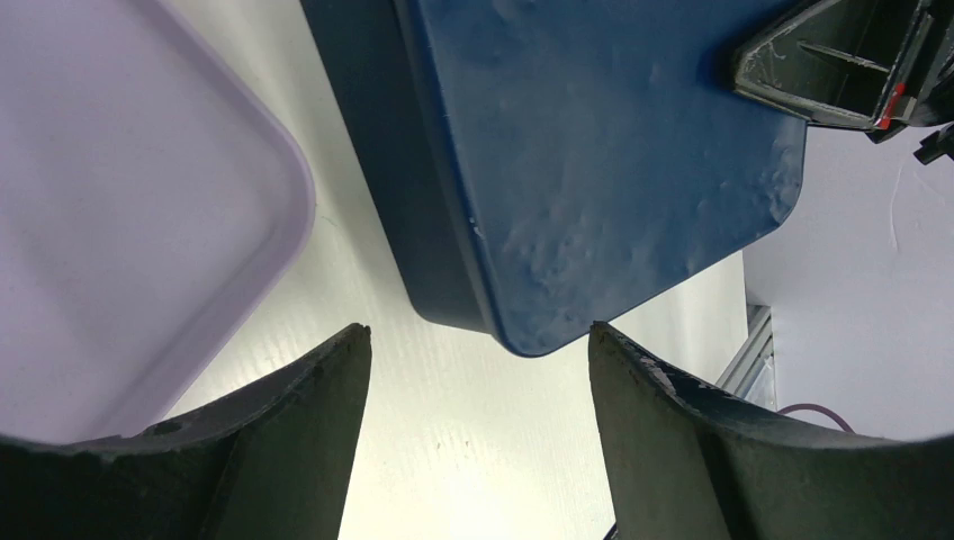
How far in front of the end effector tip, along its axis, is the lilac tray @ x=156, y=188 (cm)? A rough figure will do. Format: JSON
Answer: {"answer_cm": 4}
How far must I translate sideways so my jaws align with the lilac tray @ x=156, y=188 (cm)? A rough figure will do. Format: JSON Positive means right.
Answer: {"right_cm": -10}
